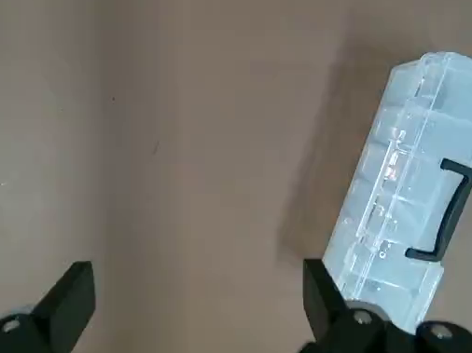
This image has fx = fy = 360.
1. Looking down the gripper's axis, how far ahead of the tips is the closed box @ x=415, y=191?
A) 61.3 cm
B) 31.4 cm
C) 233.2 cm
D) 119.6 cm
B
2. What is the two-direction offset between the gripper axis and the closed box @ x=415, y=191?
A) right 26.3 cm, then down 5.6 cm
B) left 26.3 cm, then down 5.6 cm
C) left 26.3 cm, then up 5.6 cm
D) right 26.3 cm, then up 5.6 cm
A
